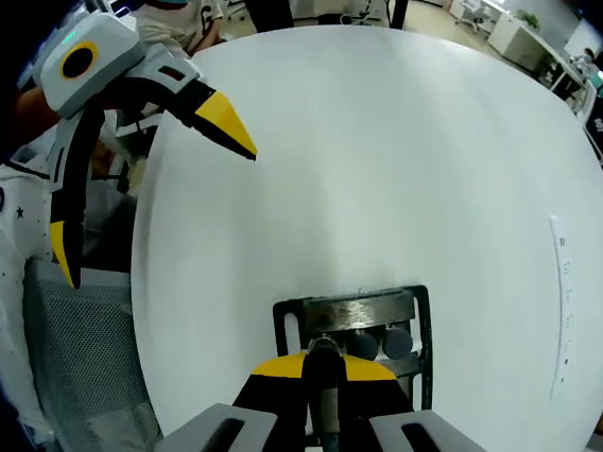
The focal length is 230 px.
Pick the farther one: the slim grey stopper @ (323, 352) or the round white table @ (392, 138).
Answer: That would be the round white table.
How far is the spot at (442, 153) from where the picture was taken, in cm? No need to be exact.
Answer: The spot at (442, 153) sits about 21 cm away.
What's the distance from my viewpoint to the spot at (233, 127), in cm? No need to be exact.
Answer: Its depth is about 11 cm.
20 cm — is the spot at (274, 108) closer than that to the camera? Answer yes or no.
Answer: no
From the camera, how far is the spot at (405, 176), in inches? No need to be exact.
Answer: Maybe 8 in.
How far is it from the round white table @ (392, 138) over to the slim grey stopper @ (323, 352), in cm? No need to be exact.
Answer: Around 22 cm, point to point.
